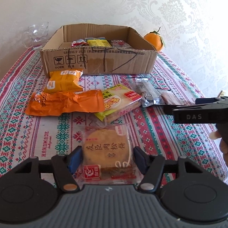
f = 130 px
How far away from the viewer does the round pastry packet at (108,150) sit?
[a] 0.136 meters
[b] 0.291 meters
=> a
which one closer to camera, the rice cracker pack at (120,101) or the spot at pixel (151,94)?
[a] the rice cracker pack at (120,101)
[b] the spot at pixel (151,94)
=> a
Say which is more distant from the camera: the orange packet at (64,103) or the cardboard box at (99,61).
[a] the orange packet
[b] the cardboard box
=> b
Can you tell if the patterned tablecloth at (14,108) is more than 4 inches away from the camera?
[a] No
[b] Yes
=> b
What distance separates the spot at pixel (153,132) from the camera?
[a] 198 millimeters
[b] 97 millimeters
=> a
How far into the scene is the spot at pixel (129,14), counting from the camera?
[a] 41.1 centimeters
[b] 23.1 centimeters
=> a
